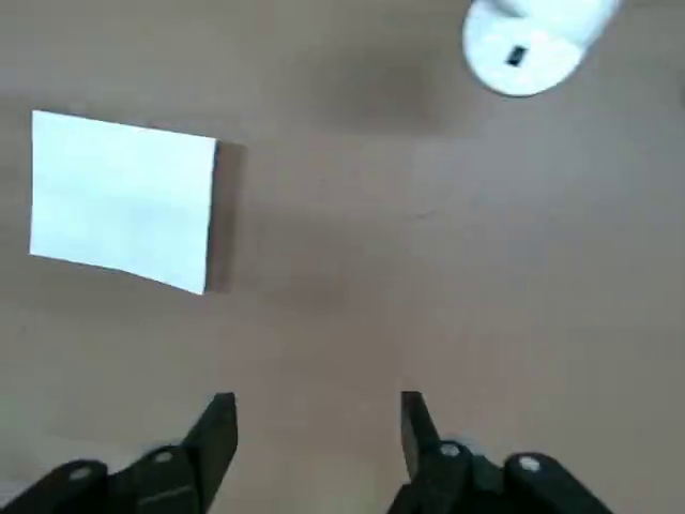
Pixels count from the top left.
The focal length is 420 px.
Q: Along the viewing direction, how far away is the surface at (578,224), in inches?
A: I'd say 19.7 inches.
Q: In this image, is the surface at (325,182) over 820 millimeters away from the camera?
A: No.
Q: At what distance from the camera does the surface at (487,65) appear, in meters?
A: It's about 0.486 meters away.
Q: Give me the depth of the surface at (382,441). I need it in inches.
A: Depth: 23.2 inches.
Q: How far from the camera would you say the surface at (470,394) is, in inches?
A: It's roughly 22.0 inches from the lens.
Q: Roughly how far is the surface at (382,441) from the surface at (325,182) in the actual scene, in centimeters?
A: I'd say 37.3 centimeters.
